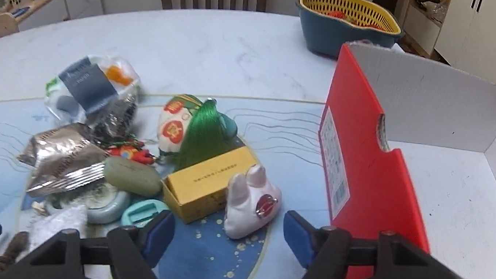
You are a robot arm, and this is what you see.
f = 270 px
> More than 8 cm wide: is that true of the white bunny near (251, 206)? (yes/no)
no
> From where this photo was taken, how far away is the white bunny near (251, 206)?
18.9 cm
